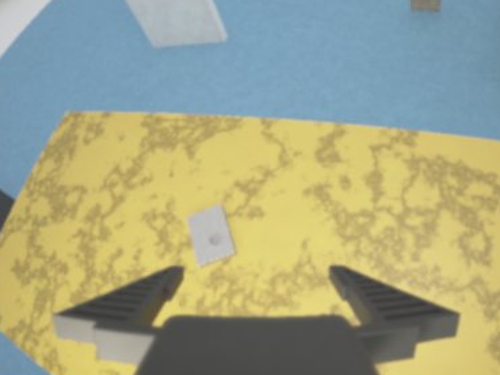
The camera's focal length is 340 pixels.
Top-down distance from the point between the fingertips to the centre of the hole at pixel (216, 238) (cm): 18.8
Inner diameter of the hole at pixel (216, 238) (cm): 2.1
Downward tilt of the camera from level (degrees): 57
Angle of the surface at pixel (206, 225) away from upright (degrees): 90
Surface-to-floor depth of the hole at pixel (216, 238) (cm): 0.9
